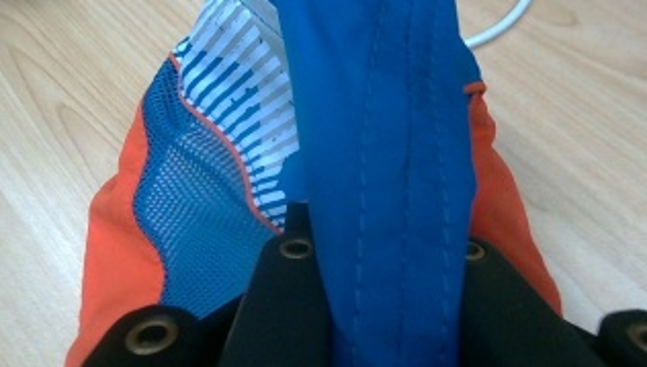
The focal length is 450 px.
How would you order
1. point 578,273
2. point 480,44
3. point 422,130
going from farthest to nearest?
1. point 480,44
2. point 578,273
3. point 422,130

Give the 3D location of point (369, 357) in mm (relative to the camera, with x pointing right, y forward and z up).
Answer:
(7, 68, -26)

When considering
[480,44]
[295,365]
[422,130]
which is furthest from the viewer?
[480,44]

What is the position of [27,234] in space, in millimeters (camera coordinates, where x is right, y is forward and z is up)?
(-140, 206, -24)

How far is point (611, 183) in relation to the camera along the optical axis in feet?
0.682

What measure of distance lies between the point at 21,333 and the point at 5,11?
0.590ft

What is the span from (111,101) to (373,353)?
209 mm

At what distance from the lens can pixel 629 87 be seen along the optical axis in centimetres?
22.2

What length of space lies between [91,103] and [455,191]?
21.1 cm

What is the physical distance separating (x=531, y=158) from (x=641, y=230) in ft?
0.180

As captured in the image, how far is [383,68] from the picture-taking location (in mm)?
85

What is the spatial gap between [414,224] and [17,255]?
206 millimetres

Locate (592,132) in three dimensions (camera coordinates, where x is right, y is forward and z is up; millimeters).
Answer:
(129, 215, 25)

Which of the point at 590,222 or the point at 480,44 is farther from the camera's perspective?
the point at 480,44

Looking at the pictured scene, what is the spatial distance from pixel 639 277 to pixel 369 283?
18.1 cm

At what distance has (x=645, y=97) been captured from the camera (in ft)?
0.721

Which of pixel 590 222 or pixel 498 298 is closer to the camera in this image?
pixel 498 298

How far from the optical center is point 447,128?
0.273 feet

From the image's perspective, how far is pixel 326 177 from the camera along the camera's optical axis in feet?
0.257

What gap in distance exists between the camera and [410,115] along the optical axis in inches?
3.24

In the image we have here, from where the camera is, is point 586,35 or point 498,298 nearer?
point 498,298

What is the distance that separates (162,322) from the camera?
6.4 centimetres

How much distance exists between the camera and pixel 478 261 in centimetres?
7.9
